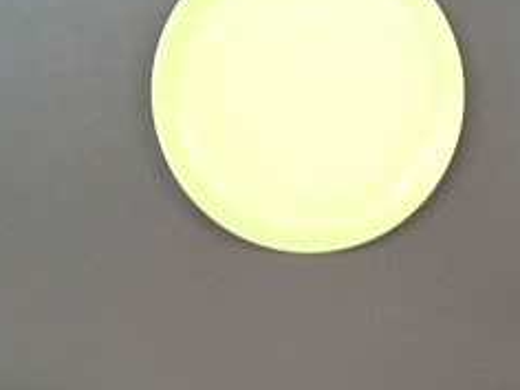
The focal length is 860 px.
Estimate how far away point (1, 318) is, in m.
0.551
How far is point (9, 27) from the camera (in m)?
0.510
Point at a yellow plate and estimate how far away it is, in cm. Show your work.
Location: (309, 67)
Edge pixels: (153, 93), (463, 93)
Span in pixels = 463 - 153 = 310 px
Real span ≈ 18.3 cm
Distance from the camera = focal length · real span / span in pixels = 860 · 18.3 / 310 = 50.8 cm
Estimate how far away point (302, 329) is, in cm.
55.2
